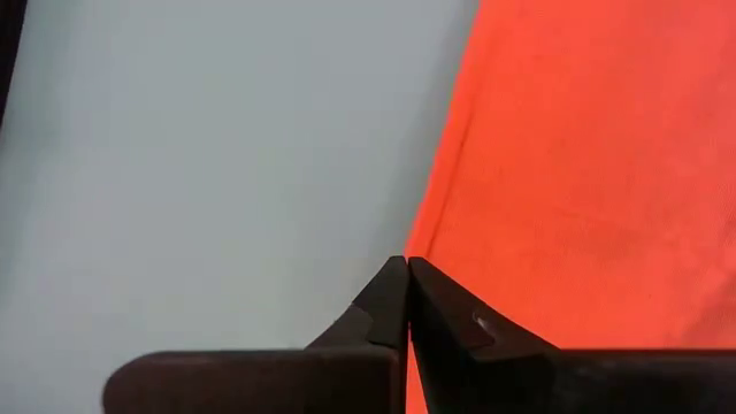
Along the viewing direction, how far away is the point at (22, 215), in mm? 217mm, roughly.
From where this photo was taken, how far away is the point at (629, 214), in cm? That's 17.5cm.
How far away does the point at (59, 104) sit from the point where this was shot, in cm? Approximately 20.4cm.
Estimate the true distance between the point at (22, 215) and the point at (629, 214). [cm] Roughly 33.1cm.
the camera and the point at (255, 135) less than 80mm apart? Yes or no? no
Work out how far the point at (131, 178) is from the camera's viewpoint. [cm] Roughly 20.1cm.
